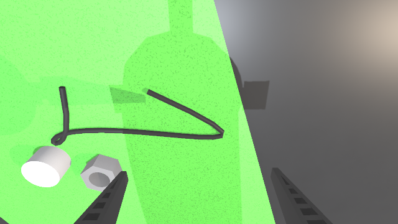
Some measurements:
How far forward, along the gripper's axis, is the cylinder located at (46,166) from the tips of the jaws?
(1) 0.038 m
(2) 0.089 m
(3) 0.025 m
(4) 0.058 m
(4) 0.058 m
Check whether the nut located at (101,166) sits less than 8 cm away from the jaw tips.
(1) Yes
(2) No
(2) No
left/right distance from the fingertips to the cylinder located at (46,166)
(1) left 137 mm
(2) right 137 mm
(1) left 137 mm
